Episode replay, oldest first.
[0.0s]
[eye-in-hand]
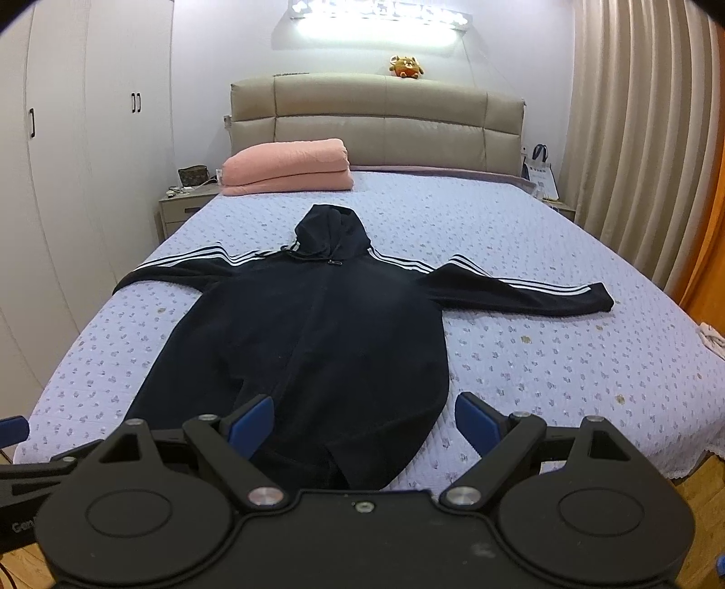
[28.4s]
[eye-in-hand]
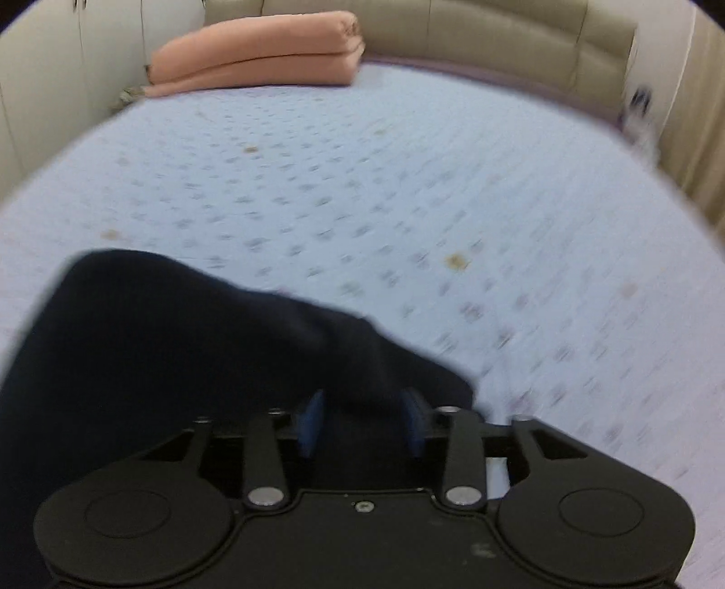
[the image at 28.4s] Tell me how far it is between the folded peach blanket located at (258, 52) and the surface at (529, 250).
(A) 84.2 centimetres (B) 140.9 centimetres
A
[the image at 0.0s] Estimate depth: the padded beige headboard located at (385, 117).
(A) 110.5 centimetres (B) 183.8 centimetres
B
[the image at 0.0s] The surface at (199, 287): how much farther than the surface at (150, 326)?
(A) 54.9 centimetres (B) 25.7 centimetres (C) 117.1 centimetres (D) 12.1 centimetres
D
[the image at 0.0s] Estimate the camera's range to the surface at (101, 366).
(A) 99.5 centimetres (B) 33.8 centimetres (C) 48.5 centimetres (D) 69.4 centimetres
C
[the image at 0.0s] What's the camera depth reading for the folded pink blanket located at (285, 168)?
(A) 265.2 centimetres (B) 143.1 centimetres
B
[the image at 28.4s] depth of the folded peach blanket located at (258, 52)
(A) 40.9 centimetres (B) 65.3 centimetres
B
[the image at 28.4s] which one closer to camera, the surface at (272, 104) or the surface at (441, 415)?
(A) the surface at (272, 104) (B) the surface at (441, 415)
B
